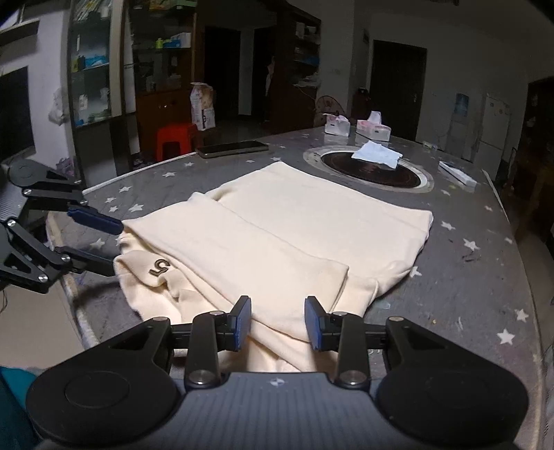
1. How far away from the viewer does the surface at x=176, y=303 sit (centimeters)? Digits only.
18
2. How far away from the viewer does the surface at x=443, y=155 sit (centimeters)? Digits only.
80
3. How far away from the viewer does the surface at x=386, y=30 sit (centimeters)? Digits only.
326
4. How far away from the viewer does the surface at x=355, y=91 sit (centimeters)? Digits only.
384
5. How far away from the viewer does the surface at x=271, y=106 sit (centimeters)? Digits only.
377
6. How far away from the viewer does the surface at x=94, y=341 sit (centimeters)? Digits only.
15
